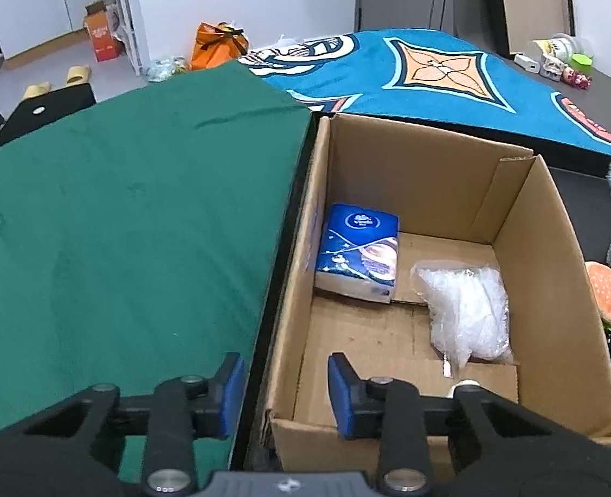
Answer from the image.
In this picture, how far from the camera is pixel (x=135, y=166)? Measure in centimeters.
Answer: 40.0
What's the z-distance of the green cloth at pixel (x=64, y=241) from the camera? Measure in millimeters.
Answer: 333
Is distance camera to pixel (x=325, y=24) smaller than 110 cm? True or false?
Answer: False
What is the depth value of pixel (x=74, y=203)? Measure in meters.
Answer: 0.365
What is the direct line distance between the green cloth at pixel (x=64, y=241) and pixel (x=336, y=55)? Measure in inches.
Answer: 18.2
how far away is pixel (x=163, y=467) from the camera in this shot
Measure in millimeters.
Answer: 59
